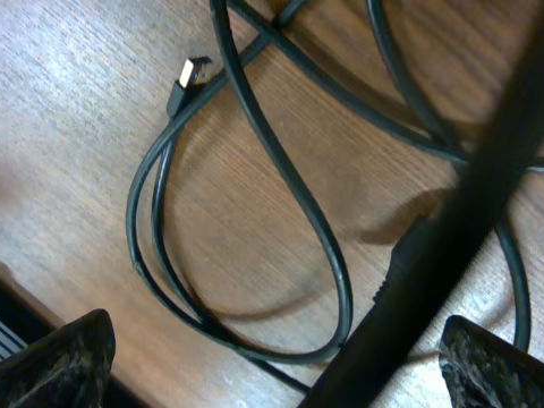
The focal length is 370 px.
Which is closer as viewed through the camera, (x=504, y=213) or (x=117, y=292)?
(x=504, y=213)

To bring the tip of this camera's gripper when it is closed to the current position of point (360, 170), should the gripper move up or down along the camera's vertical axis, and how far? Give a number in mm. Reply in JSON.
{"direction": "up", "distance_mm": 49}

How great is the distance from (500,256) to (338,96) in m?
0.098

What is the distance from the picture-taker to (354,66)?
0.484 feet

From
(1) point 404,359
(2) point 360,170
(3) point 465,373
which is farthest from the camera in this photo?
(1) point 404,359

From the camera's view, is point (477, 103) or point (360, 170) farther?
point (360, 170)

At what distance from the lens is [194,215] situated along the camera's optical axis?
0.690 ft

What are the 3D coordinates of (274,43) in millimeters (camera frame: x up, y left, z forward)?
(67, -1, 153)

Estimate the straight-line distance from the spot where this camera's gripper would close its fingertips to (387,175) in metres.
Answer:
0.094

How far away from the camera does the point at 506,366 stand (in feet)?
0.229

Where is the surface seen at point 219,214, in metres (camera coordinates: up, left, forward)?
(-0.006, 0.029, 0.203)

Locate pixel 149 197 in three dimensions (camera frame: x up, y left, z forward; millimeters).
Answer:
(4, 72, 218)

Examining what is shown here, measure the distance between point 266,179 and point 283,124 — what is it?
0.030m

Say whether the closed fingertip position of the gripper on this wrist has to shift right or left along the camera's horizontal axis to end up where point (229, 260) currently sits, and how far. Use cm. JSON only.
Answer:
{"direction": "left", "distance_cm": 2.6}

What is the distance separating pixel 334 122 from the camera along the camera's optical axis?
16.0cm

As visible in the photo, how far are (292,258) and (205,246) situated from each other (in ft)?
0.176

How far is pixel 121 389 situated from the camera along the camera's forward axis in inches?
12.44

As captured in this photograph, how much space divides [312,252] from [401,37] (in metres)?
0.106

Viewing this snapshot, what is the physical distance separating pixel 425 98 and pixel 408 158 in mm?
25

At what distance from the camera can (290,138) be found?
0.559 ft

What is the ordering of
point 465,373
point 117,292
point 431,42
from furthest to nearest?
point 117,292, point 431,42, point 465,373

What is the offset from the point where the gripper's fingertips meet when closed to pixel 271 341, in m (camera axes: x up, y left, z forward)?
(-0.051, 0.002, 0.132)

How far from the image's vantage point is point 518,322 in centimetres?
16.1

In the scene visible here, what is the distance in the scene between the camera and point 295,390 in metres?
0.237

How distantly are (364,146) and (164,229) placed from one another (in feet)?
0.422

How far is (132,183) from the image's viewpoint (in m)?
0.213

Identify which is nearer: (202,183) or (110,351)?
(110,351)
